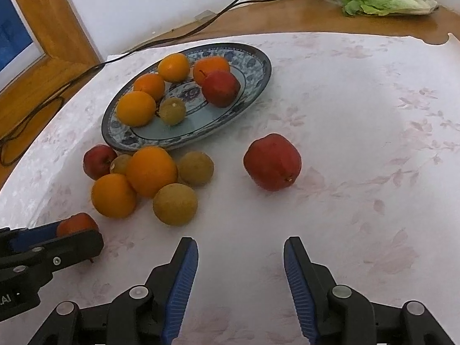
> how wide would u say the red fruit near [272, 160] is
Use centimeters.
3.0 cm
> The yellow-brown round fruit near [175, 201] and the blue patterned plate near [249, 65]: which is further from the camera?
the blue patterned plate
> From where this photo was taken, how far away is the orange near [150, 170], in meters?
0.154 m
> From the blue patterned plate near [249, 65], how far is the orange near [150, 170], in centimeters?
15.3 cm
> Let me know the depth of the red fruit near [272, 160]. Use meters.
0.139 m
